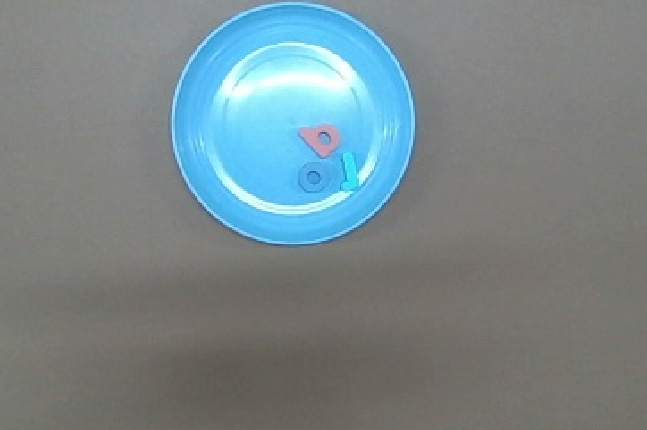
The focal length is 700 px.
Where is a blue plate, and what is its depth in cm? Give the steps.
Location: (294, 107)
Endpoints: (172, 123), (413, 123)
Size in the image = 413 - 172 = 241 px
Physical size ≈ 19.8 cm
Distance = focal length × physical size / size in the image = 700 × 19.8 / 241 = 57.5 cm
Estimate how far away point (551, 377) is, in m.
0.608
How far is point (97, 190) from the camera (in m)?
0.590
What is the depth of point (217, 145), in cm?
58.1
